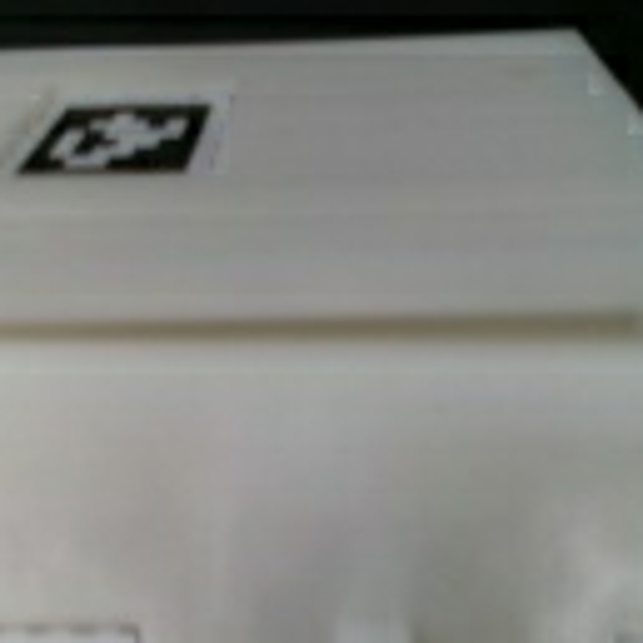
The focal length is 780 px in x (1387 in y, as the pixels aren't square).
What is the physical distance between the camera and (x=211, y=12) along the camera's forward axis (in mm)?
124

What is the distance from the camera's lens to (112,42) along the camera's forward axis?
0.125 m

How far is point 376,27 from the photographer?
124 mm

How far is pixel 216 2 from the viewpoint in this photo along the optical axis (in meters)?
0.123

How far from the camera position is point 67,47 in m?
0.126

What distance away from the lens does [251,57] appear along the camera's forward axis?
0.406ft

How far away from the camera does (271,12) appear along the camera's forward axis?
0.124m
